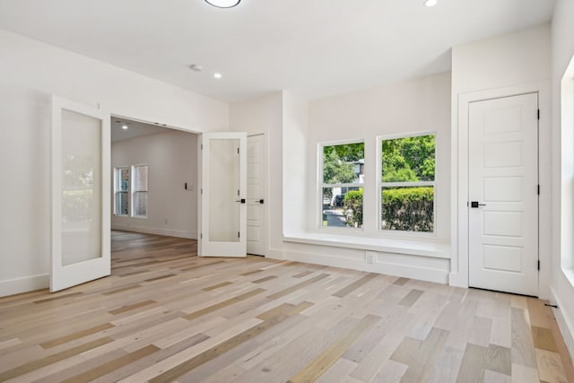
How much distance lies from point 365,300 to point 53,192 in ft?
10.7

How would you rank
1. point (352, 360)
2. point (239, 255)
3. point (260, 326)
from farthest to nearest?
point (239, 255) → point (260, 326) → point (352, 360)

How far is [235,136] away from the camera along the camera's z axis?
206 inches

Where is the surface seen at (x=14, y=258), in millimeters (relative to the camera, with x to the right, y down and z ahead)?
(-2752, 680, 3256)

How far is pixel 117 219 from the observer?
372 inches

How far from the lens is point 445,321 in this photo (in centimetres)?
254

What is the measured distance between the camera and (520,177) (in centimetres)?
319

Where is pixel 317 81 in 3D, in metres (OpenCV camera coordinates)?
(0.45, -1.59, 4.65)

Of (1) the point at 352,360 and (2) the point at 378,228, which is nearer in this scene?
(1) the point at 352,360

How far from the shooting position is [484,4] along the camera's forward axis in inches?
109

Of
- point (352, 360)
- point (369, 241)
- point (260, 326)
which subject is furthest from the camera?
point (369, 241)

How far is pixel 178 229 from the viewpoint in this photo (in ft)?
25.3

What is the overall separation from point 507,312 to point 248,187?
3.86 metres

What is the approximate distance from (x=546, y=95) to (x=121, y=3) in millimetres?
3986

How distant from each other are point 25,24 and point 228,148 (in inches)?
113

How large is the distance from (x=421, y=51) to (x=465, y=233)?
2.10 meters

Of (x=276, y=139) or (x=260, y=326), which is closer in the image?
(x=260, y=326)

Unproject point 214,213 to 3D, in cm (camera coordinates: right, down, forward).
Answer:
(-119, 37, 532)

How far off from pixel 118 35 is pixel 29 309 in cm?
273

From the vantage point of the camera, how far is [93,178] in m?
3.82

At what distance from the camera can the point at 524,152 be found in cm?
318

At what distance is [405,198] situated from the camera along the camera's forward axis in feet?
15.5

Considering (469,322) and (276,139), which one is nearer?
(469,322)
